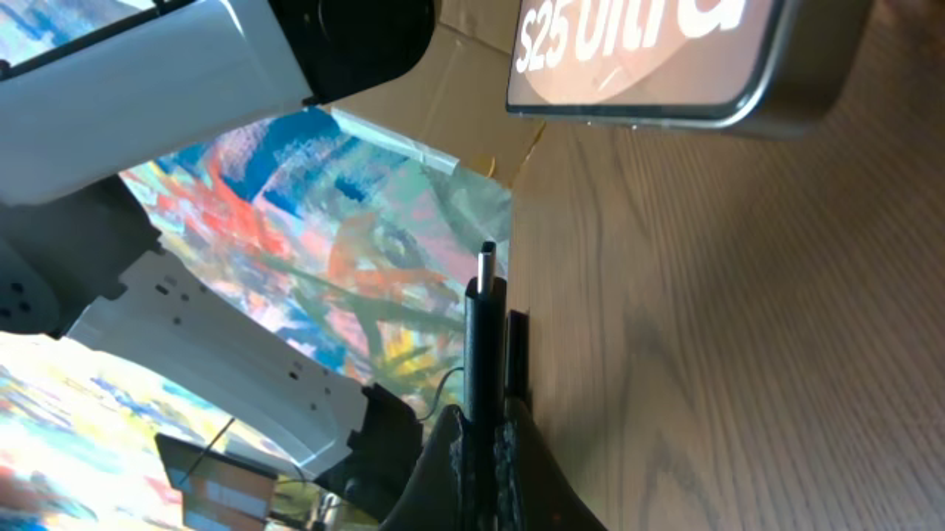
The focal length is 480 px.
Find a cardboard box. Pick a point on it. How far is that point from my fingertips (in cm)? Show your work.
Where the fingertips would meet: at (466, 438), depth: about 9.5 cm
Cardboard box: at (437, 105), depth: about 78.6 cm
Forward = object depth - fingertip depth = 78.6 - 9.5 = 69.1 cm
Right of the fingertips: about -4.9 cm
Down from the fingertips: about -29.3 cm
Total distance = sqrt(forward^2 + right^2 + down^2) = sqrt(69.1^2 + (-4.9)^2 + (-29.3)^2) = 75.2 cm
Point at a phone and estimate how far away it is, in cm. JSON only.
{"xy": [733, 65], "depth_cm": 4.4}
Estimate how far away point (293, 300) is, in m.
1.16
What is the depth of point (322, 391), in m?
0.35
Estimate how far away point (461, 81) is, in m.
0.76
